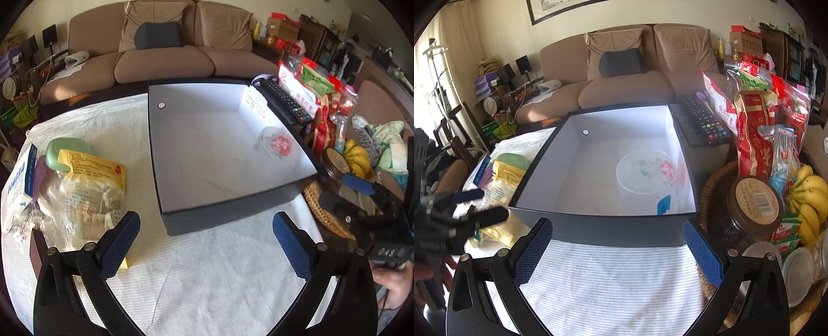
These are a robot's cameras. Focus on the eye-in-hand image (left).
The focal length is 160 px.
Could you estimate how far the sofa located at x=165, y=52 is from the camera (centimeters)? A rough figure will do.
86 centimeters

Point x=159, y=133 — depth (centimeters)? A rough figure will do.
39 centimeters

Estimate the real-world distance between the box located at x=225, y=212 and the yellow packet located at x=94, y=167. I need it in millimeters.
225 millimeters

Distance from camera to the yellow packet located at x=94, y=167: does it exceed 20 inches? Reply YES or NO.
NO

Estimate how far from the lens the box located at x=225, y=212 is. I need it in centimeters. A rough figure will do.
20 centimeters

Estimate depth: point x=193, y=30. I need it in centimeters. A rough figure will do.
104 centimeters

